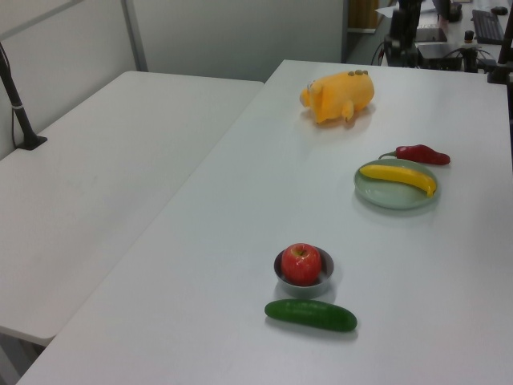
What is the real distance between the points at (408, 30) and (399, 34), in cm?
4.0
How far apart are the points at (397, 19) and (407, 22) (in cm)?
4.0
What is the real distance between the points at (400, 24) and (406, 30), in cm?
4.1
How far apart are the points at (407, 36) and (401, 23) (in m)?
0.044
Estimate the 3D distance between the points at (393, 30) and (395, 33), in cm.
0.6
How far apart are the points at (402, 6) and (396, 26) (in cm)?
4.8
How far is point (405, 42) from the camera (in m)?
1.165
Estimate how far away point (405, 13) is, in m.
1.060
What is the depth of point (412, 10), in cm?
105.6
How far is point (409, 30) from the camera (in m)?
1.079
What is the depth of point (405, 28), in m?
1.079
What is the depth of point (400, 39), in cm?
105.6
